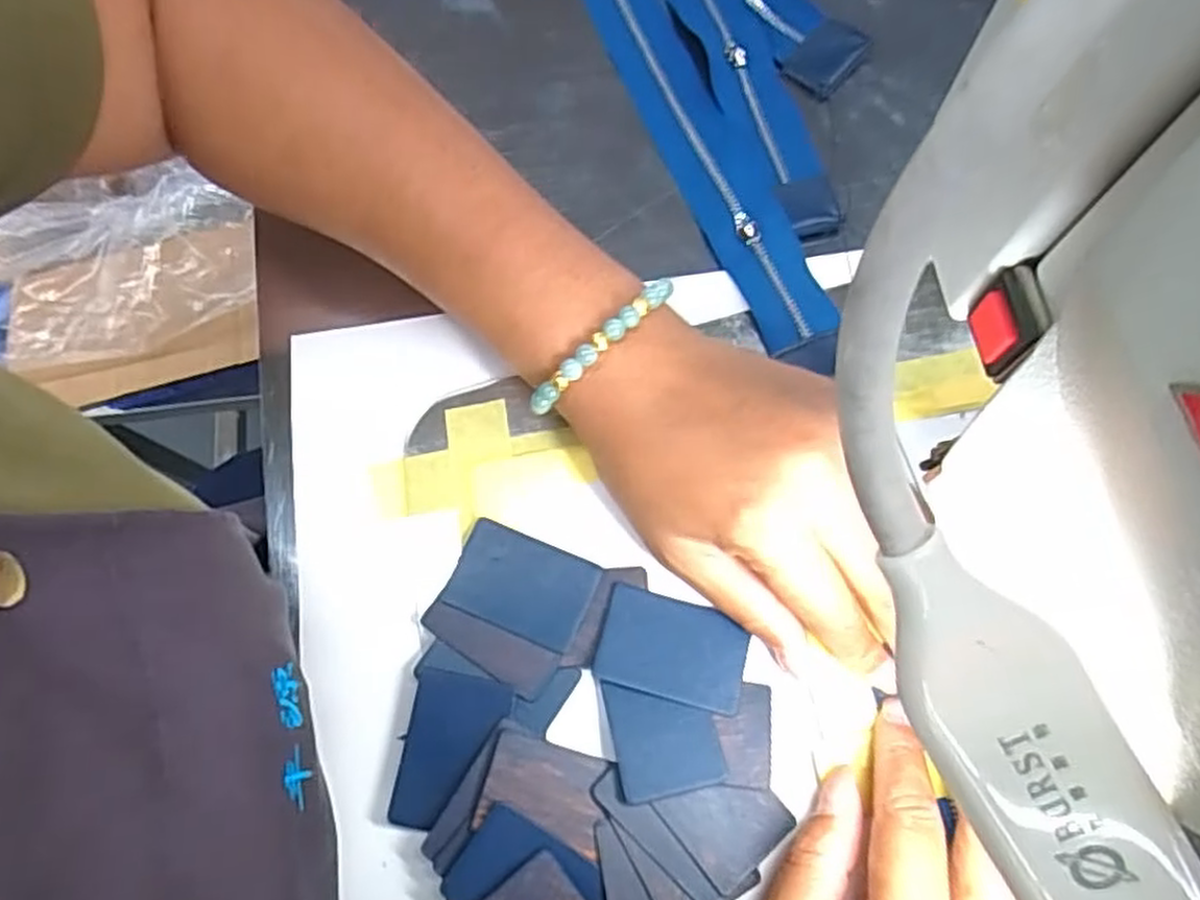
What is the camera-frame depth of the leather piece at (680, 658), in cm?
28.0
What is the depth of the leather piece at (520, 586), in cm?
29.1
